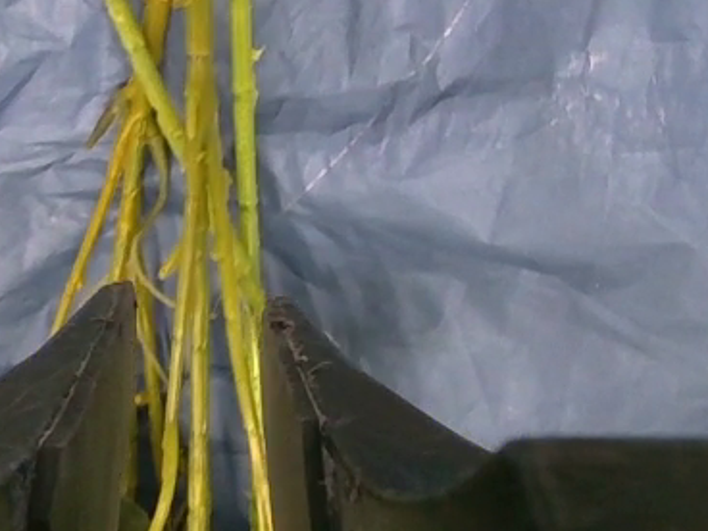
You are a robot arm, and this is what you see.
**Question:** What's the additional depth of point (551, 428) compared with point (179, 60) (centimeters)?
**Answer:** 4.6 centimeters.

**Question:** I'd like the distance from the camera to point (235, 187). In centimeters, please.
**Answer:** 19.9 centimeters.

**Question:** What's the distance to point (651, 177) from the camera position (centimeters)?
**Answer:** 19.7 centimeters.

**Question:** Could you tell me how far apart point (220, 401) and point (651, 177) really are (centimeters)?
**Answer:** 11.8 centimeters.

